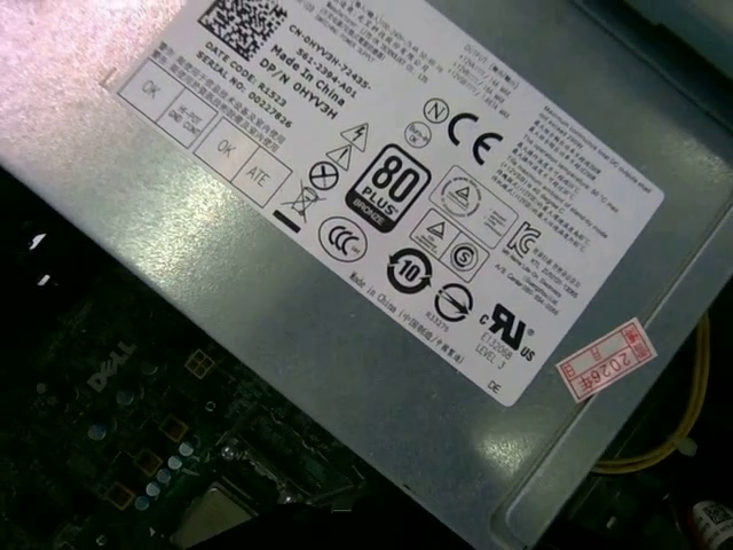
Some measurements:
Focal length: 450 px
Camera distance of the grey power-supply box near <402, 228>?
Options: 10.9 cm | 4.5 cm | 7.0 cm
7.0 cm
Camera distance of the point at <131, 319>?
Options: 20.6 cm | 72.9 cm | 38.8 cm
20.6 cm
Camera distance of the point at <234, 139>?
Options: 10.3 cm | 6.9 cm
6.9 cm
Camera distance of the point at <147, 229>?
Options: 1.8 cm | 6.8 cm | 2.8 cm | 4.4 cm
6.8 cm
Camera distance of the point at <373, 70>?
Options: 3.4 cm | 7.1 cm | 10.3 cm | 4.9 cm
7.1 cm
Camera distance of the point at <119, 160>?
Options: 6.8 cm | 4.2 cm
6.8 cm
